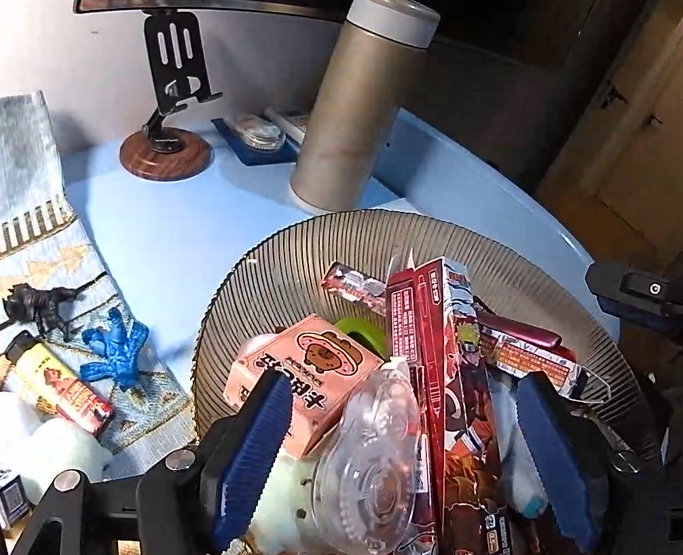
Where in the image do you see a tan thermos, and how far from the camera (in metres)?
(362,102), 0.308 metres

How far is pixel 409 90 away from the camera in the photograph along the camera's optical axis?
319mm

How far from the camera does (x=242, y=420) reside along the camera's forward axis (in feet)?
0.304

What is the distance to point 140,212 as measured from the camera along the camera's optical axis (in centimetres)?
31.0

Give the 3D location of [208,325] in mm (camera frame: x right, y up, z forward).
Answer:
(-58, -21, 174)

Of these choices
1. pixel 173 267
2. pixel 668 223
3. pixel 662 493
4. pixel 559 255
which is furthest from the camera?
pixel 668 223

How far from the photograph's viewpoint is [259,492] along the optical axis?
0.088 metres

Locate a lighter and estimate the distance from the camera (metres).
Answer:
(60, 381), 0.184 metres

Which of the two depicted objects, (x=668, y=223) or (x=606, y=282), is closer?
(x=606, y=282)

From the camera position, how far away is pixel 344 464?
0.133m

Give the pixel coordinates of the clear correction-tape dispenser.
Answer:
(375, 469)

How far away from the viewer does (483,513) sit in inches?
5.40

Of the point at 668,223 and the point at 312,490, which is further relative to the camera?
the point at 668,223

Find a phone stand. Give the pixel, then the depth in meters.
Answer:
(168,136), 0.373 meters

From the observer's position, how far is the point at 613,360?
24.4 centimetres

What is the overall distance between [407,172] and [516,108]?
0.825m

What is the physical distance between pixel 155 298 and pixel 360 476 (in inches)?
7.46

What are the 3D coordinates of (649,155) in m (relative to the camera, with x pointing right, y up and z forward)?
(2.597, 1.059, 2.749)

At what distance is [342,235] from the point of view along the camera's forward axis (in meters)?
0.266

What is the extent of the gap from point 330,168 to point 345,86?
0.073 metres

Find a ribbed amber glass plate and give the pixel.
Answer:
[512, 271]

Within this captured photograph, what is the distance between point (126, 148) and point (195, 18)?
0.450 ft
